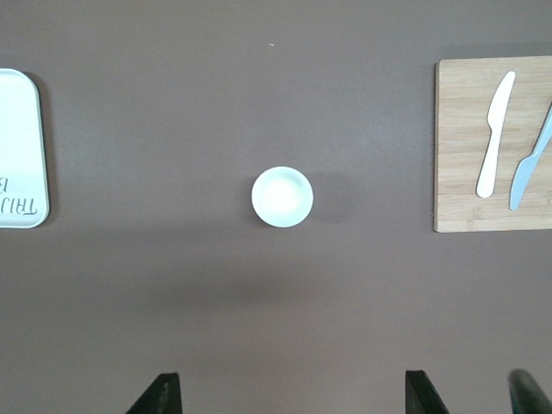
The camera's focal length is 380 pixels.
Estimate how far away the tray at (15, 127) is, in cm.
53.2
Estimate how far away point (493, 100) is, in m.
0.523
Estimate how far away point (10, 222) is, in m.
0.559
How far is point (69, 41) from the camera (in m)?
0.522
